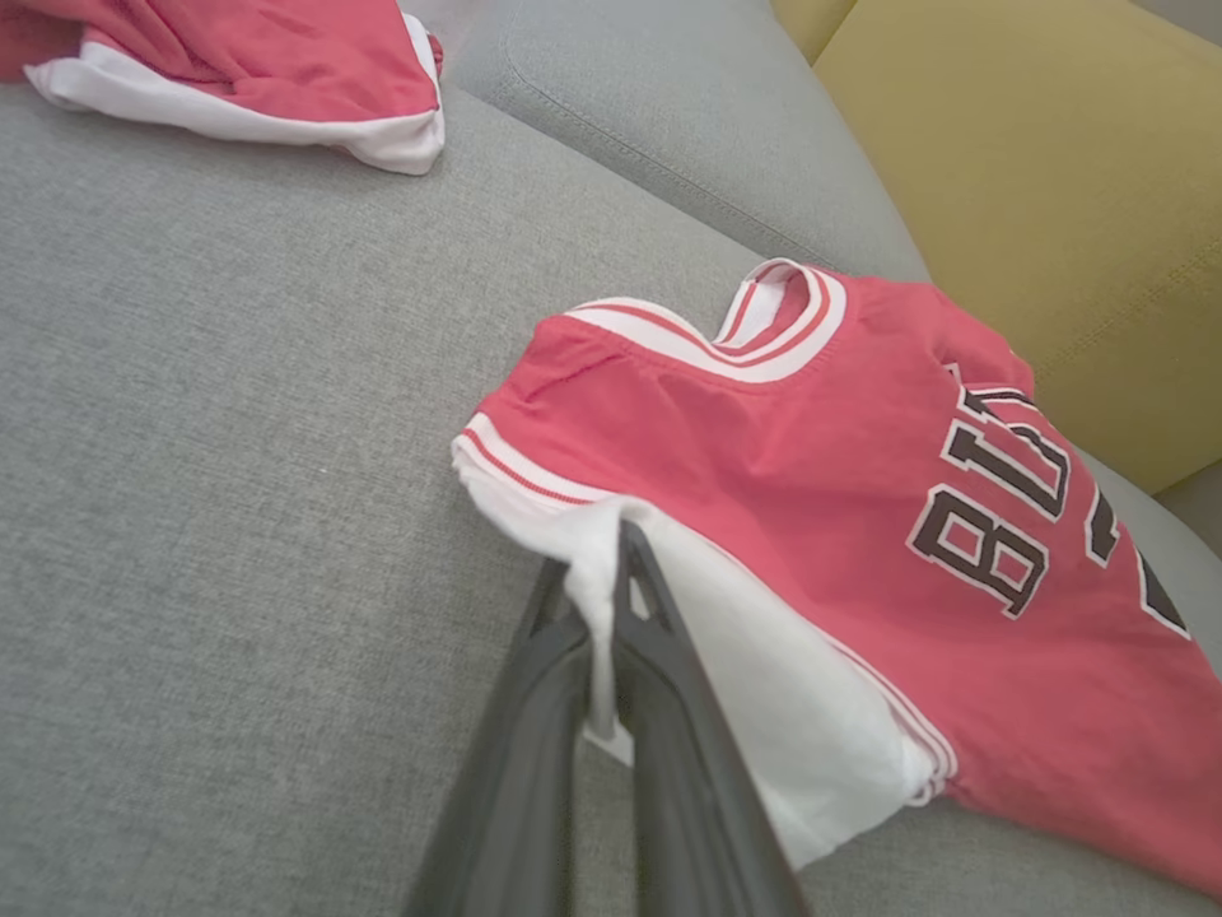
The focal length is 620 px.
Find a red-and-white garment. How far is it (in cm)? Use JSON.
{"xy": [267, 71], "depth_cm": 22.1}
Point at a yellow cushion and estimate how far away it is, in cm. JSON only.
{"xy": [1155, 208], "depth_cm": 55.7}
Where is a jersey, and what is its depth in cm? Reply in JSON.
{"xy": [833, 434], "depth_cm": 19.7}
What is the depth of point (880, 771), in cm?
13.3
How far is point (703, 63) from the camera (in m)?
0.658
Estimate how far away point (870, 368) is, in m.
0.210
